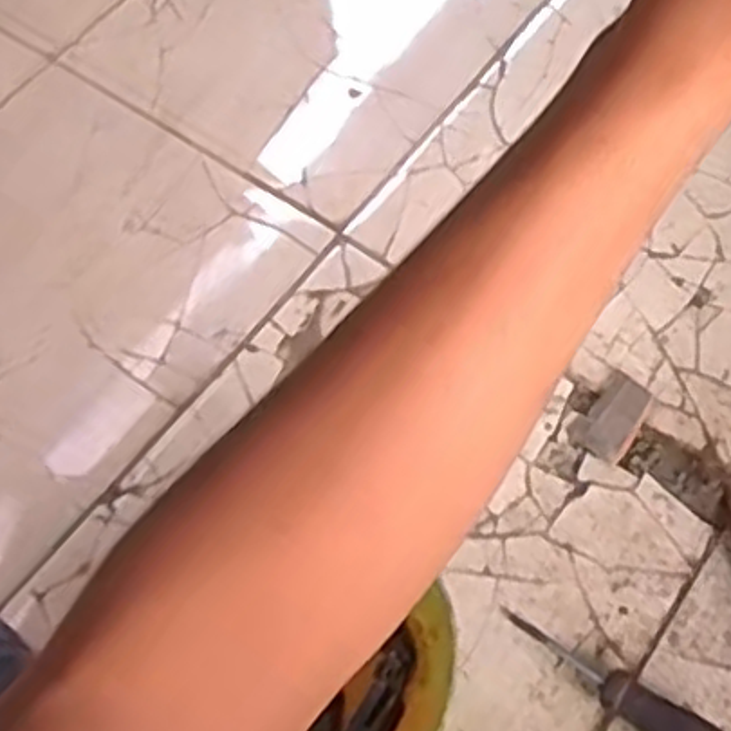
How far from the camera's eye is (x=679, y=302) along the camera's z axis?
76.9 cm

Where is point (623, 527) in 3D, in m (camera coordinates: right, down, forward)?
(0.183, 0.113, 0.717)

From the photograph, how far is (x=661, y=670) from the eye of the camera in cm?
66.9

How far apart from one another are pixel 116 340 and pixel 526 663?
16.69 inches

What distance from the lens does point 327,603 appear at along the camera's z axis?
294 mm

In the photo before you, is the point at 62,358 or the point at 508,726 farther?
the point at 62,358

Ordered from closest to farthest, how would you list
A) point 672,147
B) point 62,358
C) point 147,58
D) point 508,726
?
point 672,147 → point 508,726 → point 62,358 → point 147,58

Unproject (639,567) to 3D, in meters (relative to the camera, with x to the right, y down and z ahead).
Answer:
(0.190, 0.137, 0.702)

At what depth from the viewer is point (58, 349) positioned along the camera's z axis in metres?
0.881

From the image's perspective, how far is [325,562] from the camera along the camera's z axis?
0.953 ft

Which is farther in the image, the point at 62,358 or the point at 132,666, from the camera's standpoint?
the point at 62,358

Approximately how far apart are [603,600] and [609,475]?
0.086m

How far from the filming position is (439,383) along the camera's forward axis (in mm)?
280

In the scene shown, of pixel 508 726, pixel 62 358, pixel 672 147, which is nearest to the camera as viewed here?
pixel 672 147

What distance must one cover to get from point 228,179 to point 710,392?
447mm

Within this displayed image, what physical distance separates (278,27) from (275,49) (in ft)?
0.094

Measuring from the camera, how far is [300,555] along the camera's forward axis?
289 millimetres

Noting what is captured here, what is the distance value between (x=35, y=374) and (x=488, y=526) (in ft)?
1.290

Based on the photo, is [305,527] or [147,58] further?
[147,58]

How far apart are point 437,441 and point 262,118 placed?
0.695 metres

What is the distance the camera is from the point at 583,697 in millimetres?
677

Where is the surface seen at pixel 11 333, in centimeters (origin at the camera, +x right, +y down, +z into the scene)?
(-28.6, -3.3, 88.9)

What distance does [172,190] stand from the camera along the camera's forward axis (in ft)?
2.960
